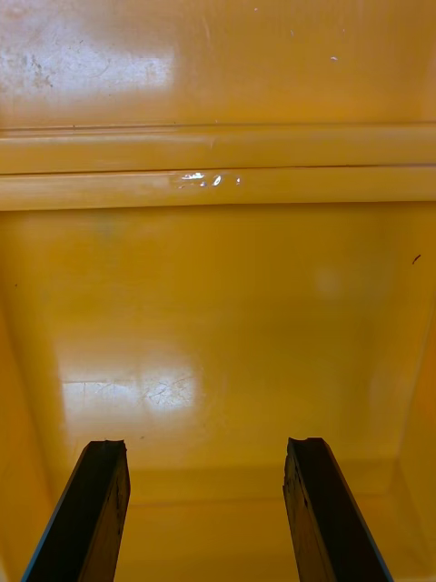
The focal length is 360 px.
how much deeper in the frame is the spot at pixel column 389, row 476 than the spot at pixel column 128, row 105
Round it. -> 10 centimetres
